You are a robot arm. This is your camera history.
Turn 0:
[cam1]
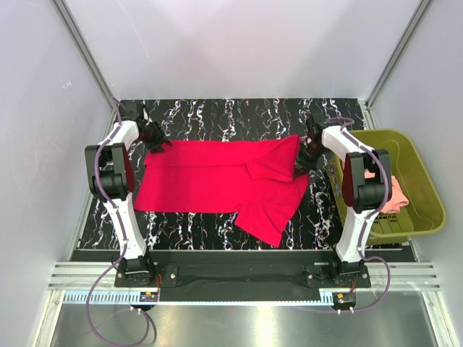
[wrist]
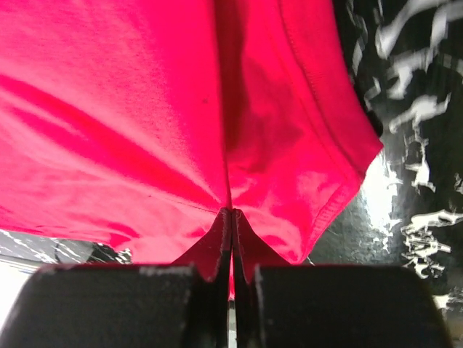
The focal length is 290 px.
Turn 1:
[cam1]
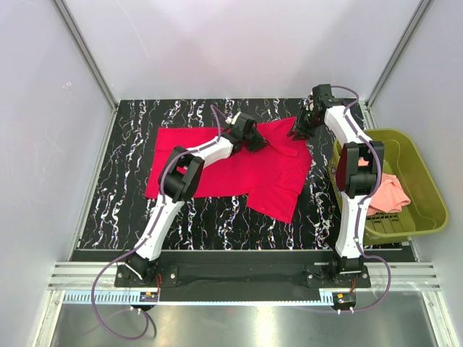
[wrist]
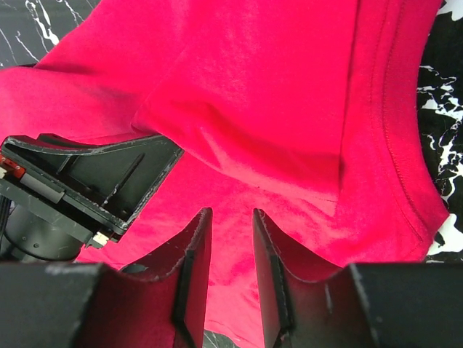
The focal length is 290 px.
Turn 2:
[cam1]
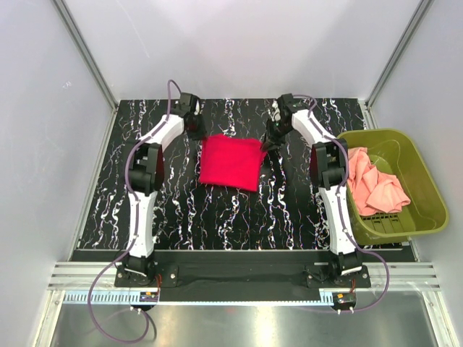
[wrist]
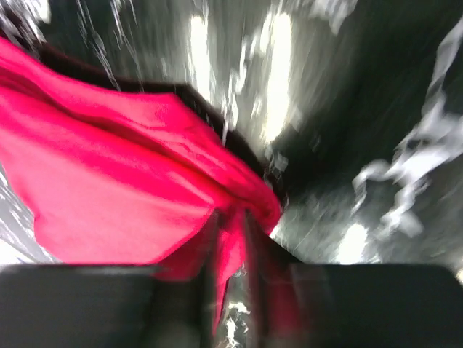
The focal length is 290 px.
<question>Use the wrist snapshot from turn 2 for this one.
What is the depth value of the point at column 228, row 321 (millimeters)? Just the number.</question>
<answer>256</answer>
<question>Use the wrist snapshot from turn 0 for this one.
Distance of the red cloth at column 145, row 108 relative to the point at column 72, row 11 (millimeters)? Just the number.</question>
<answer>53</answer>
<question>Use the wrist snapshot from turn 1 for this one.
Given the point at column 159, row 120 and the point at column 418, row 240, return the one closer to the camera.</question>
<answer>point at column 418, row 240</answer>
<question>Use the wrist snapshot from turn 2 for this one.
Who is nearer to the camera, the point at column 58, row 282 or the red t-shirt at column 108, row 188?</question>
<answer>point at column 58, row 282</answer>
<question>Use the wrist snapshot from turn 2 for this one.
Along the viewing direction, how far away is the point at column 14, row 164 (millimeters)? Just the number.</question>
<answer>218</answer>
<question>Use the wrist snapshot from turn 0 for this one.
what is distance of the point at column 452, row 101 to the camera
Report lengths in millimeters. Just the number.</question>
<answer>111</answer>
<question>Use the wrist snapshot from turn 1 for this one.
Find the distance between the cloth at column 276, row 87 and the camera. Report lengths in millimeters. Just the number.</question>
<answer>185</answer>
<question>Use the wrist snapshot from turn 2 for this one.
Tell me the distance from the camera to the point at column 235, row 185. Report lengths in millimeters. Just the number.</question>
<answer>135</answer>
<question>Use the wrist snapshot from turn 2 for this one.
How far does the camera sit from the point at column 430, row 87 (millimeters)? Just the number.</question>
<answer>80</answer>
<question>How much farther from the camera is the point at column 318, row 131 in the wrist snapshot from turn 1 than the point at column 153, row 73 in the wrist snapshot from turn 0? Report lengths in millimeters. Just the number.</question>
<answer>46</answer>
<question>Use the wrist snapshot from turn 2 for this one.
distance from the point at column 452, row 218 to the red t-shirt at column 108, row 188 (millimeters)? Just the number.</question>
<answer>170</answer>
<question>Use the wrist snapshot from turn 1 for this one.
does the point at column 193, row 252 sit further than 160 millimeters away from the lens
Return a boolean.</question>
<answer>False</answer>
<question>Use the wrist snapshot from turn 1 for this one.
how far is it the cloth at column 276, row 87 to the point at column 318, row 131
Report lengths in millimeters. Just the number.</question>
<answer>40</answer>
